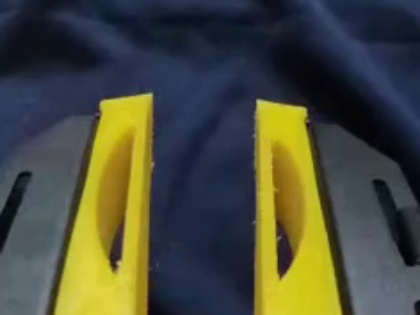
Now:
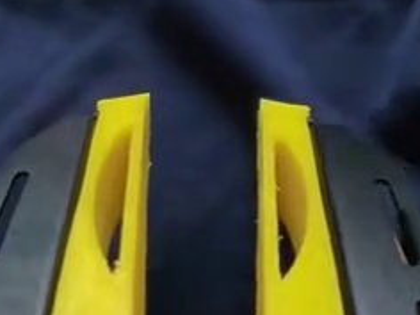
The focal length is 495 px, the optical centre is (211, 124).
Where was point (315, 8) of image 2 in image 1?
[407, 50]
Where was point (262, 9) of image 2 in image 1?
[365, 50]
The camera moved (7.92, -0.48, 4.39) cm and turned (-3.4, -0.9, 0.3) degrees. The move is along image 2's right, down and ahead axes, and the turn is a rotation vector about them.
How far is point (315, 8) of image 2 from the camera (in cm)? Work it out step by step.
In image 1: (407, 50)
Lens distortion: too large to triangulate
Depth ≈ 27.0 cm
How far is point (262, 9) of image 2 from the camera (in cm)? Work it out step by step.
In image 1: (365, 50)
Lens distortion: too large to triangulate
Depth ≈ 27.1 cm
